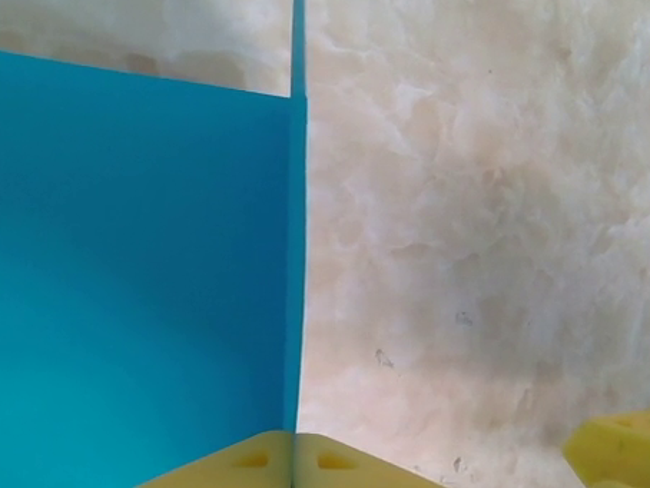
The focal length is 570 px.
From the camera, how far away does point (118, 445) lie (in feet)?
0.528

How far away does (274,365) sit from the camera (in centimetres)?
19.2

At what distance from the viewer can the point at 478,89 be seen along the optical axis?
0.261 m

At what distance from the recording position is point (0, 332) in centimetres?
14.0

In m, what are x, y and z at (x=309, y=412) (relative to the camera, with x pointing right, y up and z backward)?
(-0.006, -0.063, -0.210)

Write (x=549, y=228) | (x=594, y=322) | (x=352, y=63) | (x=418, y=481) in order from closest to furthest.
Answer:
(x=418, y=481)
(x=352, y=63)
(x=549, y=228)
(x=594, y=322)

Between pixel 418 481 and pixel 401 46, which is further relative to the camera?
pixel 401 46

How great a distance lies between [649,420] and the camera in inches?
6.84

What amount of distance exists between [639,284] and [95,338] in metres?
0.355

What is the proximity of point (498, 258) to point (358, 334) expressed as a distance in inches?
3.76

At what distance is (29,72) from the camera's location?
0.141m

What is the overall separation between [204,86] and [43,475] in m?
0.122

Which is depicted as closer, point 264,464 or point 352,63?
point 264,464

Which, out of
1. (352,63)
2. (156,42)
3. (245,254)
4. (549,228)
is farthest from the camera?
(549,228)

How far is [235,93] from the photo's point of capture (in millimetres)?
179

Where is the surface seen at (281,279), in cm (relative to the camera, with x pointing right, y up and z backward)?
(-1.5, -1.2, -19.2)

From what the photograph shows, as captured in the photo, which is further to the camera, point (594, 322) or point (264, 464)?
point (594, 322)

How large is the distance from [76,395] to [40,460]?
1.9cm

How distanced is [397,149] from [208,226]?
9.1cm

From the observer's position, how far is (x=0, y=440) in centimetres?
14.1

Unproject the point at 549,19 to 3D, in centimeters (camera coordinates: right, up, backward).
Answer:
(11.3, 11.4, -29.2)

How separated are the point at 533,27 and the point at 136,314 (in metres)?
0.237

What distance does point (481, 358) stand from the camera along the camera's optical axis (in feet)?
0.907
